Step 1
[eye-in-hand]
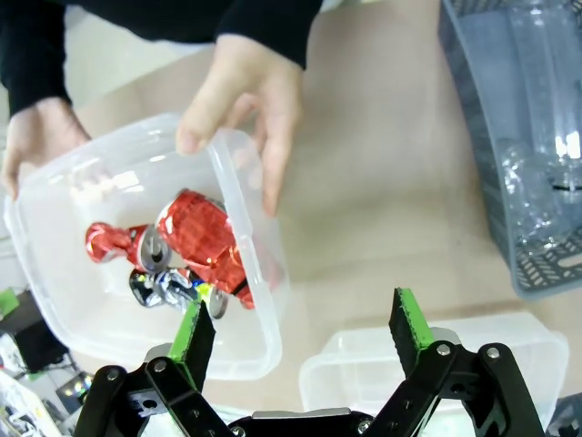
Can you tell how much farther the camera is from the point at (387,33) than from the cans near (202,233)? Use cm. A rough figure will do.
6cm.
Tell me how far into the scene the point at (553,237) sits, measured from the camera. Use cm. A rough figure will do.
32cm.
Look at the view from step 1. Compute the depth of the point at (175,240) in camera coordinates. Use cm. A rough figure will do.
27cm.
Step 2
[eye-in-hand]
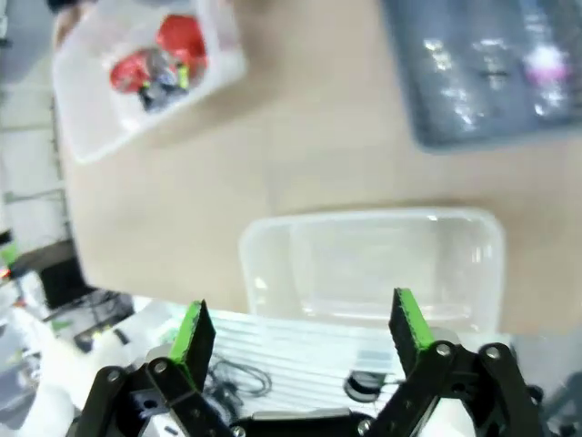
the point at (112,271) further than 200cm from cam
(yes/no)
No.
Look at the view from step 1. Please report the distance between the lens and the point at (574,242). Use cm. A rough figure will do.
29cm.
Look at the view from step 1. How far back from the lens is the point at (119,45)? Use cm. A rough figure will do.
140cm.
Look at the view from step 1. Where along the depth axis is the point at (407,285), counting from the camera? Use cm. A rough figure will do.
40cm.
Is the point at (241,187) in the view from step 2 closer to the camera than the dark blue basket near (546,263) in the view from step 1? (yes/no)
No.
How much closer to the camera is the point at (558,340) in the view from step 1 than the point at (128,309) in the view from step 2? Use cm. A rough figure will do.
185cm.
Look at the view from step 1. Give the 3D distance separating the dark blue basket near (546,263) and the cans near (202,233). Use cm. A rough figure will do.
35cm.
